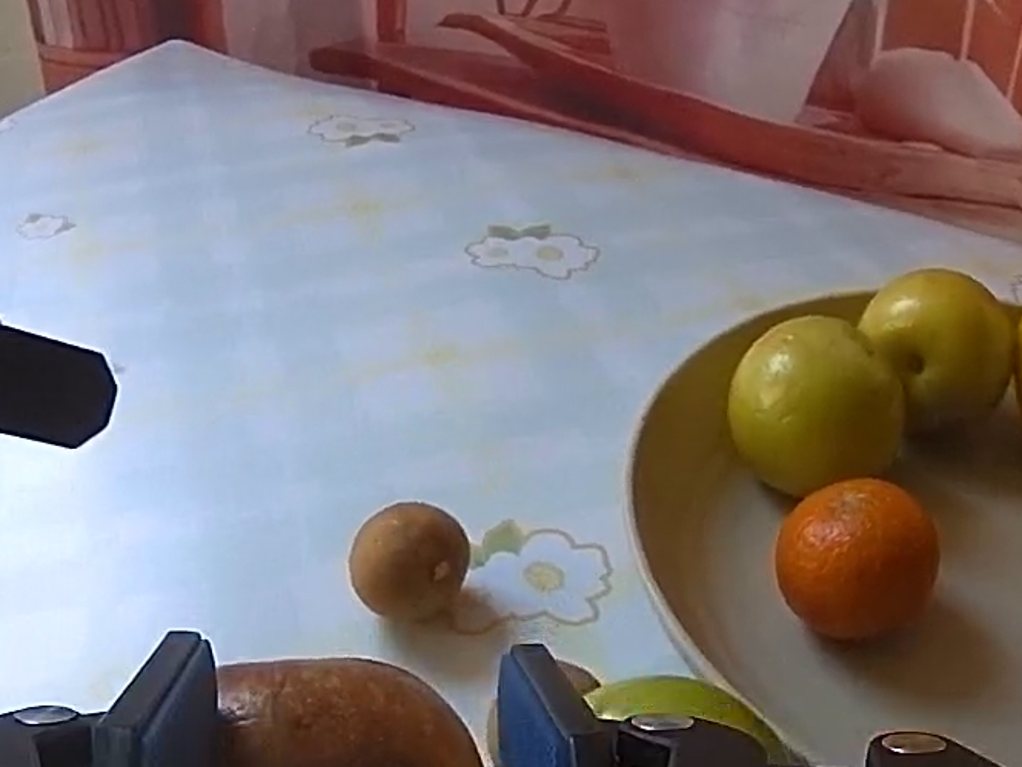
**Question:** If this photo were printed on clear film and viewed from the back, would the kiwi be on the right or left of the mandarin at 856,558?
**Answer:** right

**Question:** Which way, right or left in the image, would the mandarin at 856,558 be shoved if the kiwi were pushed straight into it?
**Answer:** right

